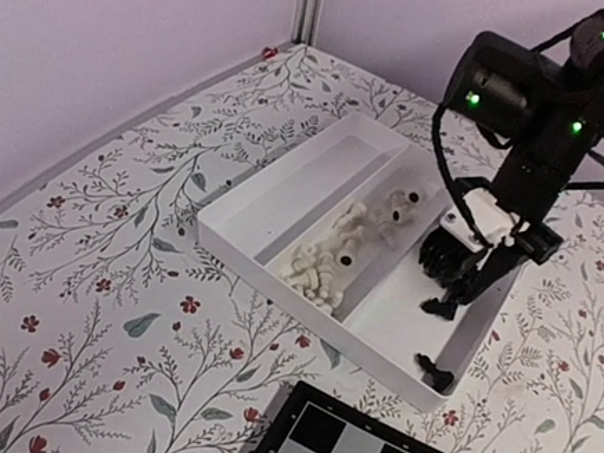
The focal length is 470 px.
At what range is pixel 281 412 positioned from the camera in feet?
1.05

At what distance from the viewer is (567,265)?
0.49 metres

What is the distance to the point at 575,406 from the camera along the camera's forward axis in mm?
365

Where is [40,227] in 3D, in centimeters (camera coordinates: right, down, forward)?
(-25.8, -0.2, 42.1)

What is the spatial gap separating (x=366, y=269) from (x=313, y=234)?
59 mm

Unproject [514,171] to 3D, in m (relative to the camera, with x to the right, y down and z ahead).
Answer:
(0.170, -0.047, 0.353)

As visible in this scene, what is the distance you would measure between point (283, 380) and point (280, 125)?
337 mm

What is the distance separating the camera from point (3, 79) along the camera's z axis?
387 millimetres

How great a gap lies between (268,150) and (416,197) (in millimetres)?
178

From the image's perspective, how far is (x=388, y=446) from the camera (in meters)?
0.31

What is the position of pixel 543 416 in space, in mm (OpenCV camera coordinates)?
(213, 165, 355)

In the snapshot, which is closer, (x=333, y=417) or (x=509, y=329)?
(x=333, y=417)

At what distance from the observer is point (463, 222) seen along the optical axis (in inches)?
13.15

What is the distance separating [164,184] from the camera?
1.586ft

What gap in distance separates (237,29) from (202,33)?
0.08 meters

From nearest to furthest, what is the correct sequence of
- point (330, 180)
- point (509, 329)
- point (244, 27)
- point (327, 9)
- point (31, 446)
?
1. point (31, 446)
2. point (509, 329)
3. point (330, 180)
4. point (244, 27)
5. point (327, 9)

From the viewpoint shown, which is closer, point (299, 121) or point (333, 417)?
point (333, 417)

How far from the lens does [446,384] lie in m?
0.36

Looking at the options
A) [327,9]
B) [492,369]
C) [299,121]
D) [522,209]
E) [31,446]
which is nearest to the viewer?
[31,446]

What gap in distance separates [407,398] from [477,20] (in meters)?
0.55

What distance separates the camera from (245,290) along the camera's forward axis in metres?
0.41

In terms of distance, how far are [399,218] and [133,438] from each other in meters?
0.33

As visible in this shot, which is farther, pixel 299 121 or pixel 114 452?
pixel 299 121
